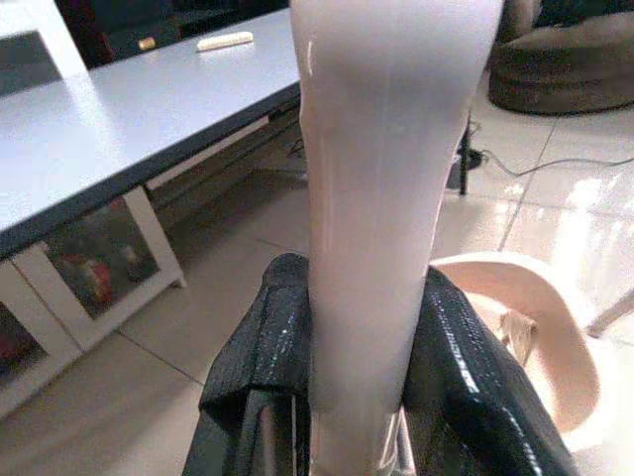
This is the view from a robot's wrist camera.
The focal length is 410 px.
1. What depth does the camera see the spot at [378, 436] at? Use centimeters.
8.2 cm
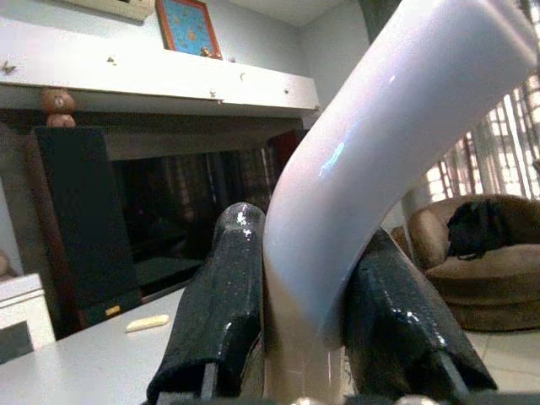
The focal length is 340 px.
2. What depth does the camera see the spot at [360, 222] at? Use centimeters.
6.4 cm
